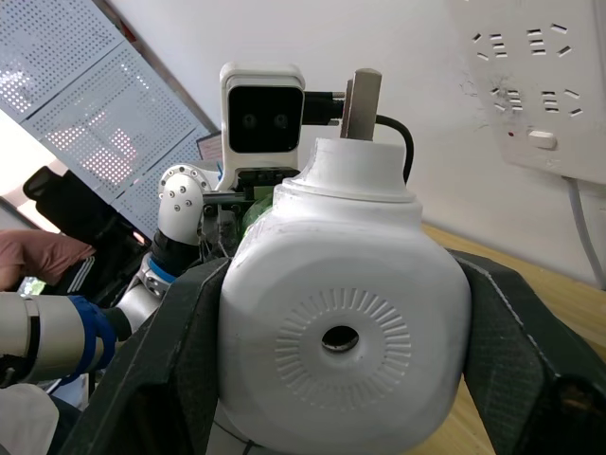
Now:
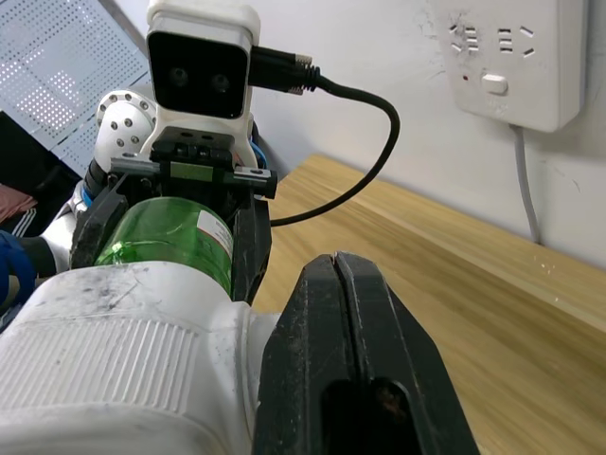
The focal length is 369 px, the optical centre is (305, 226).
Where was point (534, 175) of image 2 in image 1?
[593, 222]
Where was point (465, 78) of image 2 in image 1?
[510, 134]
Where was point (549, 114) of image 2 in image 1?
[603, 167]
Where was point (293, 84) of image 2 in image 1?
moved
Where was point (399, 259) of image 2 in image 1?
hidden
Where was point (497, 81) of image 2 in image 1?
[545, 137]
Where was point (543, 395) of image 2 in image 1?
out of view
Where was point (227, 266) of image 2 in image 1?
hidden
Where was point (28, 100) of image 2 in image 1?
[93, 160]
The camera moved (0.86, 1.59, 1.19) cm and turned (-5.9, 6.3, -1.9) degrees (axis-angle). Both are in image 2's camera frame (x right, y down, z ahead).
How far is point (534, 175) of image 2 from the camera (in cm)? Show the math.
In image 1: (593, 222)
Lens distortion: small
Corrected for the turn = (593, 222) rotated by (5.9, -6.3, 1.9) degrees = (534, 194)
Shift in y = 194 - 175 = 19 px
Pixels from centre = 194 - 226 = -32 px
Depth = (focal length × move down - pixels from centre × move ahead) / shift = (369 × 1.59 - (-32) × 1.19) / 19 = (586.71 - (-38.08)) / 19 = 624.79 / 19 = 32.9 cm
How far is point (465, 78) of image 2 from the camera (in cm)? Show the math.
In image 1: (510, 134)
Lens distortion: small
Corrected for the turn = (510, 134) rotated by (5.9, -6.3, 1.9) degrees = (468, 105)
Shift in y = 105 - 78 = 27 px
Pixels from centre = 105 - 226 = -121 px
Depth = (focal length × move down - pixels from centre × move ahead) / shift = (369 × 1.59 - (-121) × 1.19) / 27 = (586.71 - (-143.99)) / 27 = 730.7 / 27 = 27.1 cm
